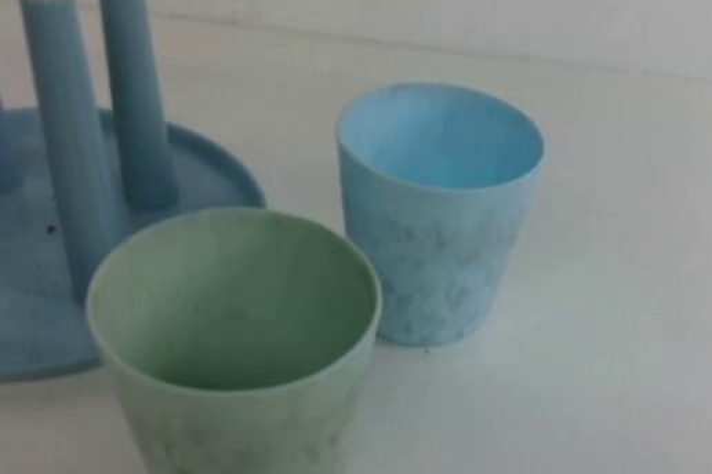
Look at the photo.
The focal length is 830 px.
the light blue cup span across	6.7 centimetres
the light blue cup camera distance	28.7 centimetres
real length of the light blue cup	10.6 centimetres
